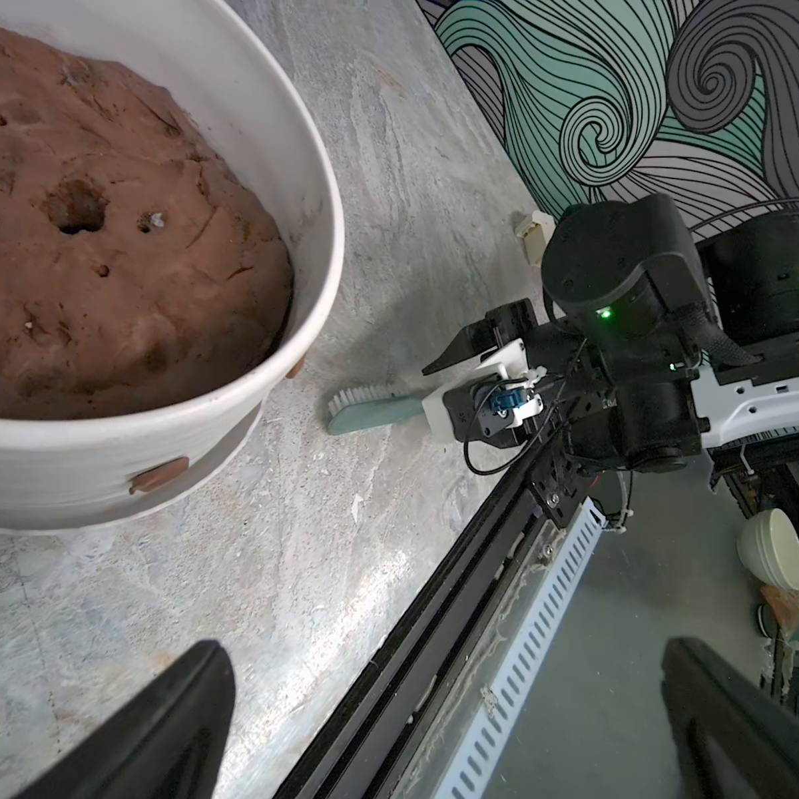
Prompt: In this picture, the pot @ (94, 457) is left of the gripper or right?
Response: left

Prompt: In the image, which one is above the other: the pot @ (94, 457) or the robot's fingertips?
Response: The pot @ (94, 457)

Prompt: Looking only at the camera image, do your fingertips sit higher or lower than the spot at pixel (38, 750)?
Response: Higher

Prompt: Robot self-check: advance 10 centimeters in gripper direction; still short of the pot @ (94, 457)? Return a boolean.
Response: False

